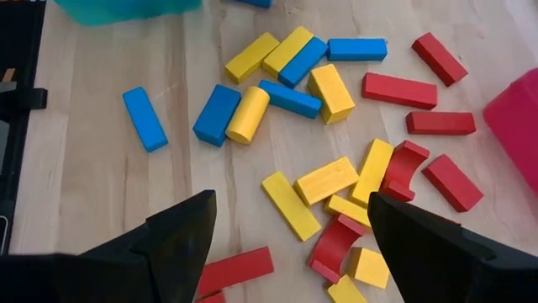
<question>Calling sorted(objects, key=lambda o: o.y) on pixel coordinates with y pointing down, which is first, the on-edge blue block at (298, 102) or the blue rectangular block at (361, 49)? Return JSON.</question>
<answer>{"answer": "the blue rectangular block"}</answer>
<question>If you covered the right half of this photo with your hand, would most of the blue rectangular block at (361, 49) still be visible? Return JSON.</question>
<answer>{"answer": "no"}</answer>
